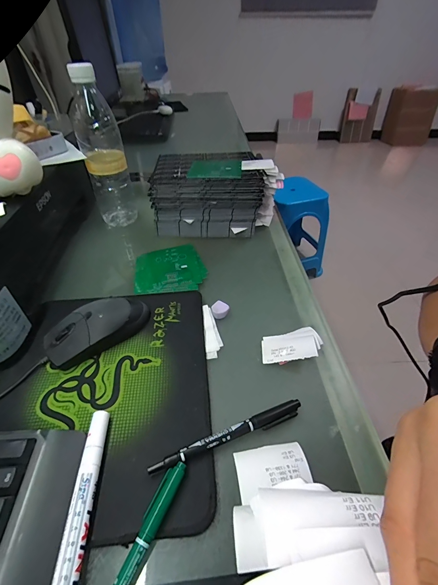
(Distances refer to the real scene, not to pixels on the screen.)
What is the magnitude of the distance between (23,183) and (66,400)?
0.233 meters

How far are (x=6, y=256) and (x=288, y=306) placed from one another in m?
0.323

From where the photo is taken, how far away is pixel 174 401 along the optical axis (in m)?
0.270

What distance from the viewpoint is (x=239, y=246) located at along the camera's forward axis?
0.474m

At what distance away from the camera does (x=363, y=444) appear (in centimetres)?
24.9

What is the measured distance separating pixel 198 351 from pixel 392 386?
3.638ft

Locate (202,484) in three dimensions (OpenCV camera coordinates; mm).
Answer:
(-13, 148, 221)

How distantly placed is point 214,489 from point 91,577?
93 mm

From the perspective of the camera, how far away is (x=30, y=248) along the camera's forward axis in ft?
1.130

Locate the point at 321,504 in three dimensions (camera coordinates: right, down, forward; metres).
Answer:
(0.045, 0.093, 0.125)

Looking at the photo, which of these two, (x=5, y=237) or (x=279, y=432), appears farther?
(x=5, y=237)

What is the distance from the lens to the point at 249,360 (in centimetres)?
30.8

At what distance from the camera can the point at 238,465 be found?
226mm

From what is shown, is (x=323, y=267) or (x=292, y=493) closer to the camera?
(x=292, y=493)

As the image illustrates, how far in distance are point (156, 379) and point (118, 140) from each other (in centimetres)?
37.3

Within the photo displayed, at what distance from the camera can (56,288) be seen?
1.342 ft

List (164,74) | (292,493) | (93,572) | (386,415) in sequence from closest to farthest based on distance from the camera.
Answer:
(292,493), (93,572), (386,415), (164,74)

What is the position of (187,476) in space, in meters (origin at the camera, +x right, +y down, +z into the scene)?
(-0.025, 0.145, 0.226)

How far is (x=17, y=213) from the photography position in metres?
0.316

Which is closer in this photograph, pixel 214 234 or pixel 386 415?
pixel 214 234

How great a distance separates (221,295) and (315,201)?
43.53 inches

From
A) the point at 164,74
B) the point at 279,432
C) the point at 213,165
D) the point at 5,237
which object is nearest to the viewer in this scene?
the point at 279,432

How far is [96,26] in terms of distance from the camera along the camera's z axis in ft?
3.169
